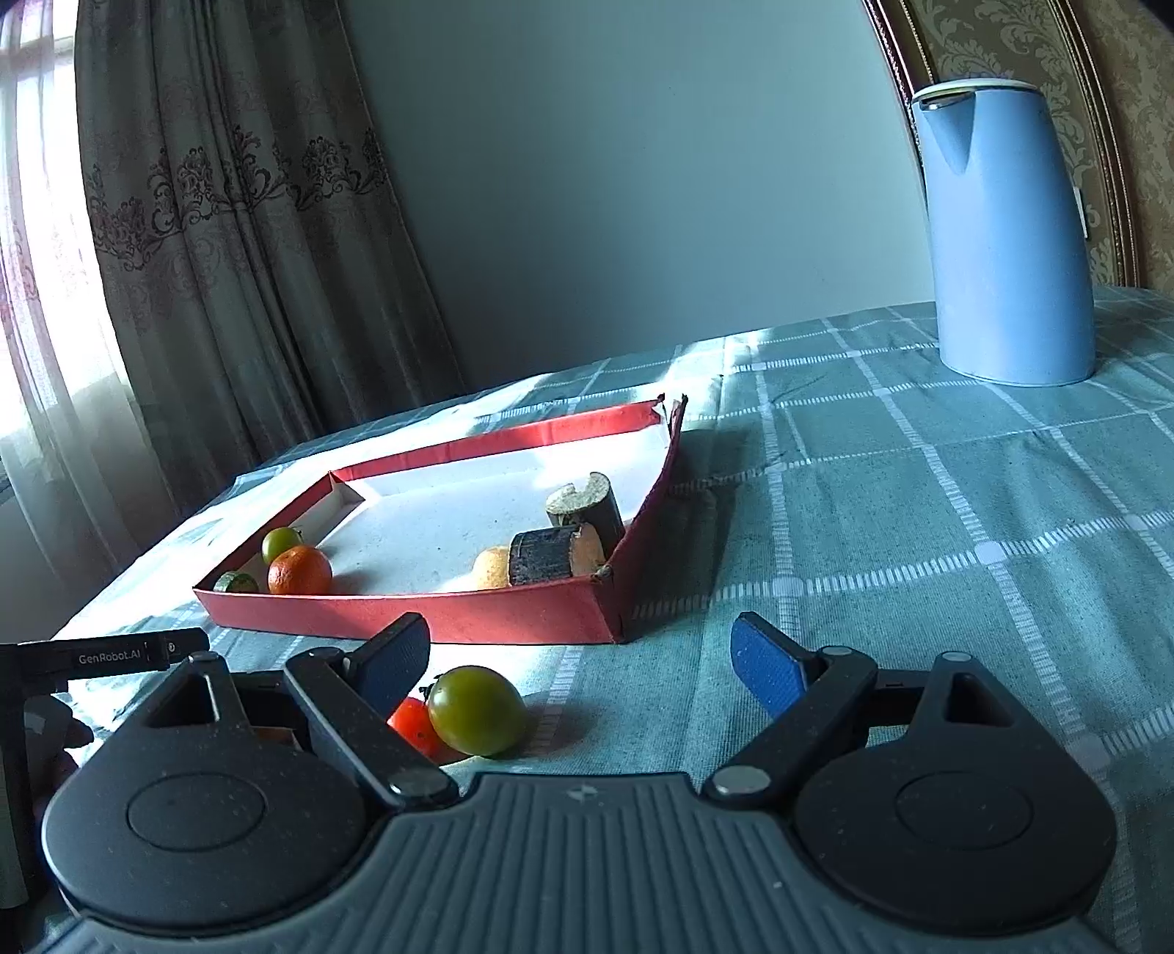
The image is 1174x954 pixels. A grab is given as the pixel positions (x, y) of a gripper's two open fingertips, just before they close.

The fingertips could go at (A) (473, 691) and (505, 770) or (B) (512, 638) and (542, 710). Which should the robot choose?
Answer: A

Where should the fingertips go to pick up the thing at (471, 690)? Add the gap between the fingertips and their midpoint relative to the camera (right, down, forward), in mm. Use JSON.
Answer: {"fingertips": [[426, 748], [549, 701]], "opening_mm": 48, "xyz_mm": [-33, 85, 181]}

